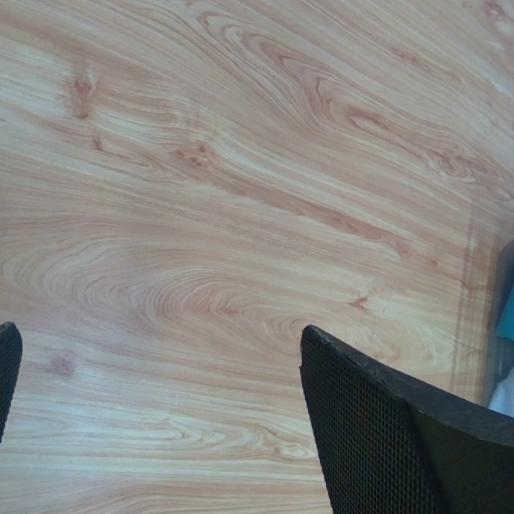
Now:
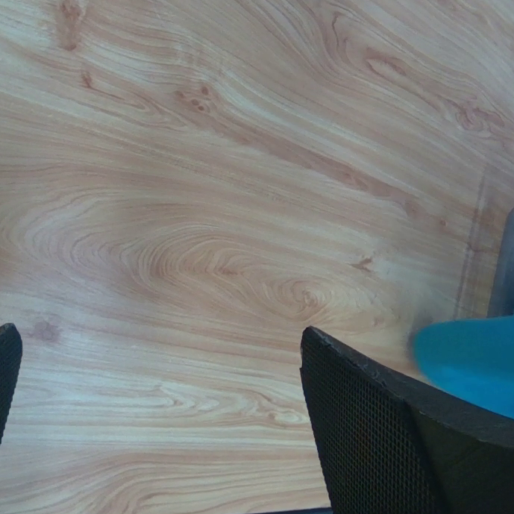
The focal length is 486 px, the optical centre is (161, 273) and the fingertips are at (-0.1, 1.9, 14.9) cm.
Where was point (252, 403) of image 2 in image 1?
[257, 437]
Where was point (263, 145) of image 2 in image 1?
[258, 195]
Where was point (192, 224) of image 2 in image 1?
[195, 267]
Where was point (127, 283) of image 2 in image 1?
[135, 322]
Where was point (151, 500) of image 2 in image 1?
out of view
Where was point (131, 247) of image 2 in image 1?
[139, 289]
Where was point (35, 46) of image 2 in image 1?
[52, 116]
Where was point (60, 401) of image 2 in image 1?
[74, 433]
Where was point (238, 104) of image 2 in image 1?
[233, 160]
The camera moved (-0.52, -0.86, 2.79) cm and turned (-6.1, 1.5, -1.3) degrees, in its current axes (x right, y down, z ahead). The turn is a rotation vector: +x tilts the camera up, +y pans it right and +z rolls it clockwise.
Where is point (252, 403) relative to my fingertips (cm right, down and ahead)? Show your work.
In image 1: (257, 437)
Lens distortion: small
With the camera's turn undone = (257, 437) rotated by (6.1, -1.5, 1.3) degrees = (238, 382)
Disparity in y = 382 - 403 = -21 px
Pixels from centre = 382 - 273 = 109 px
Depth = (focal length × move down - pixels from centre × move ahead) / disparity = (486 × (-0.86) - 109 × 2.79) / (-21) = (-417.96 - 304.11) / (-21) = -722.07 / (-21) = 34.4 cm
Right of the camera = (x - centre x) × depth / focal length = (252 - 161) × 34.4 / 486 = 6.4 cm
Down from the camera = (y - centre y) × depth / focal length = (403 - 273) × 34.4 / 486 = 9.2 cm
From the fingertips = (right, down, depth) - fingertips = (6.4, 9.2, 34.4) - (-0.1, 1.9, 14.9) = (6.5, 7.3, 19.5) cm
If I closed now, would that point be between the fingertips? no
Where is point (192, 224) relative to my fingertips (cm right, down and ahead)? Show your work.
In image 1: (195, 267)
Lens distortion: small
With the camera's turn undone = (195, 267) rotated by (6.1, -1.5, 1.3) degrees = (183, 216)
Disparity in x = 183 - 192 = -9 px, too small to triangulate
Depth ≈ 30.9 cm
Right of the camera = (x - centre x) × depth / focal length = (192 - 161) × 30.9 / 486 = 2.0 cm
Down from the camera = (y - centre y) × depth / focal length = (224 - 273) × 30.9 / 486 = -3.1 cm
From the fingertips = (right, down, depth) - fingertips = (2.0, -3.1, 30.9) - (-0.1, 1.9, 14.9) = (2.1, -5.0, 16.0) cm
If I closed now, would that point be between the fingertips? no
